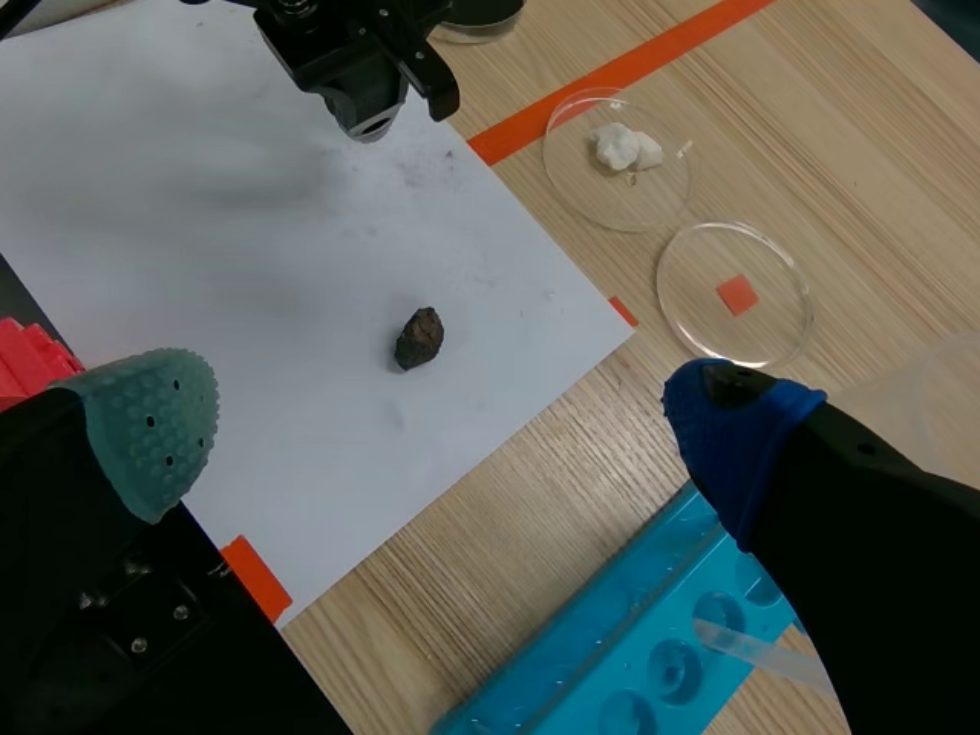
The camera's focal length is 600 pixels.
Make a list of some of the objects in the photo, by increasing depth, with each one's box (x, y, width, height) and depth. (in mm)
1. red plastic object: [0, 318, 83, 92]; 228 mm
2. red plastic object: [220, 536, 72, 87]; 235 mm
3. blue tube rack: [430, 482, 365, 253]; 236 mm
4. dark brown rock: [395, 308, 49, 63]; 262 mm
5. white paper sheet: [0, 2, 631, 623]; 280 mm
6. clear petri dish: [655, 222, 160, 147]; 329 mm
7. red plastic object: [717, 274, 43, 43]; 330 mm
8. white cotton ball: [591, 122, 49, 50]; 330 mm
9. clear petri dish: [544, 89, 148, 144]; 335 mm
10. white cotton ball: [634, 132, 29, 40]; 338 mm

